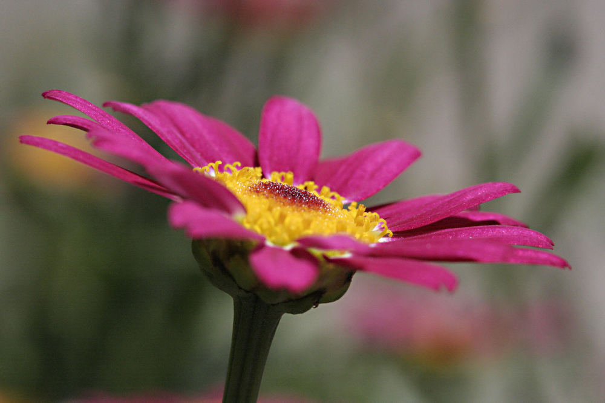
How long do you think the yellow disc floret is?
1.7 centimetres.
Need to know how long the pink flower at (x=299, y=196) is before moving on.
4.5 centimetres.
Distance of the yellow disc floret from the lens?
7.8 centimetres.
